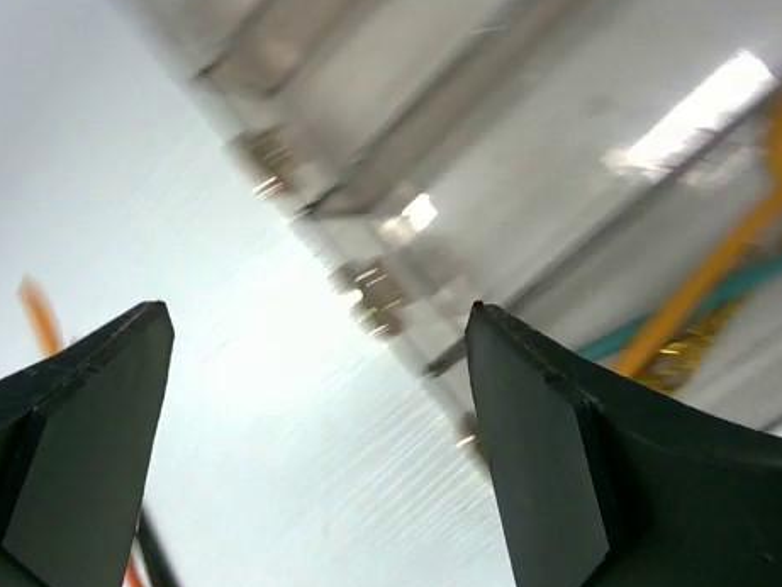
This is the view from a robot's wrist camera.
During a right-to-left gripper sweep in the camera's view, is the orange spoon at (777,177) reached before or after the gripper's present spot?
Before.
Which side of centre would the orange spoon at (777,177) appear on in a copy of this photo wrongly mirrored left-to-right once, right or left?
Left.
